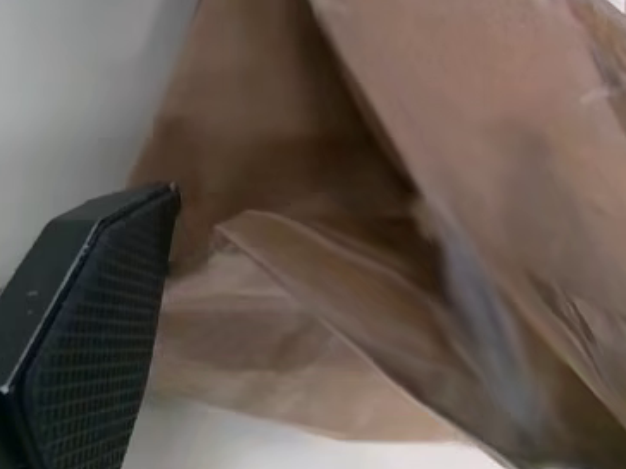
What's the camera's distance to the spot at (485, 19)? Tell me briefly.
Somewhere near 129 mm.

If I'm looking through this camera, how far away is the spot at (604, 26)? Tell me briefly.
Roughly 165 mm.

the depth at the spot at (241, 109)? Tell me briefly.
Somewhere near 110 mm.

